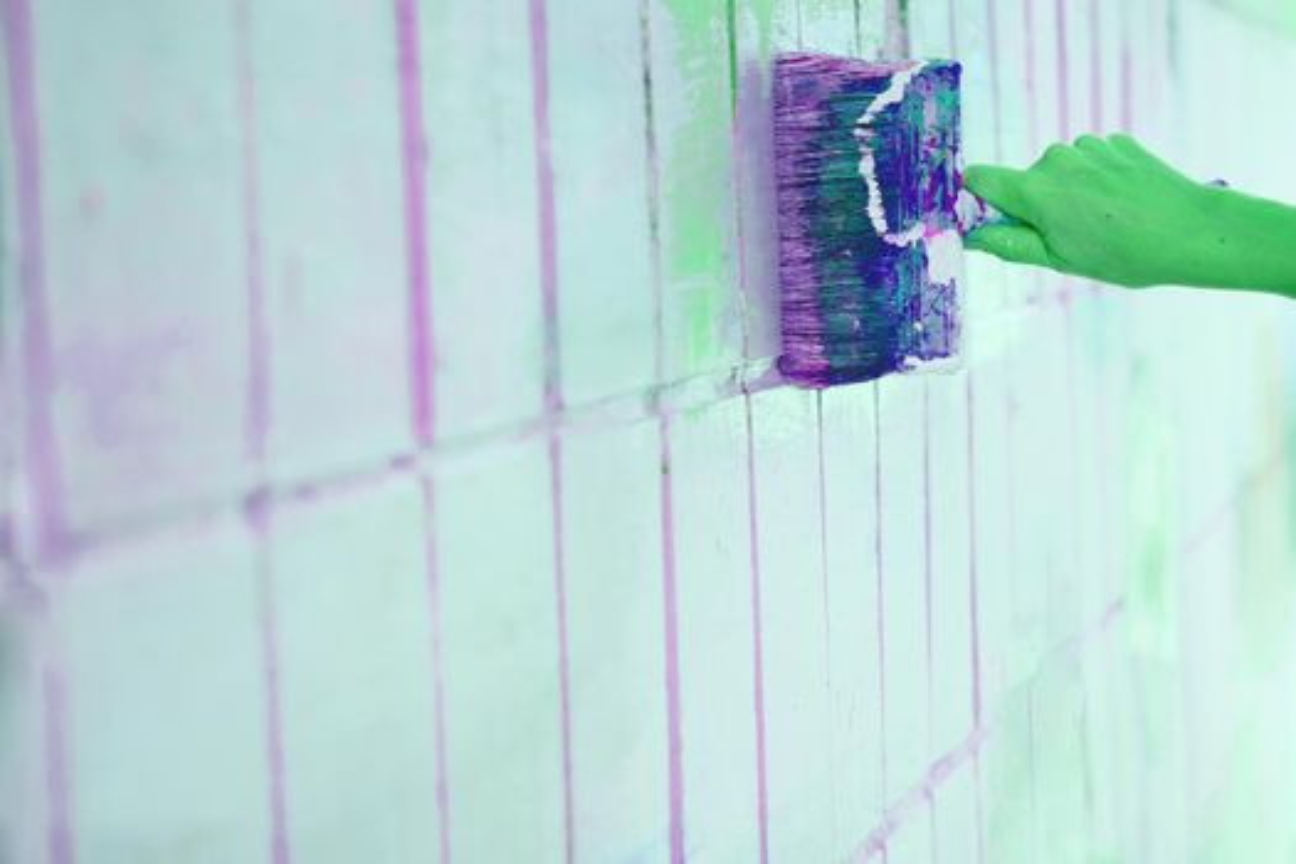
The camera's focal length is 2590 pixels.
What distance separates the paintbrush from the camera?
1.21 m
